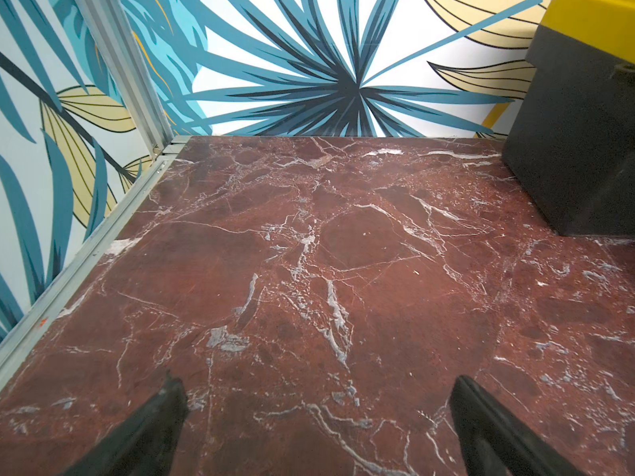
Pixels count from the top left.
The yellow-and-black toolbox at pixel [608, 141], left of the hand or right of it?
a. right b. left
a.
After going 8 cm forward, am I still short of the yellow-and-black toolbox?
a. Yes b. No
a.
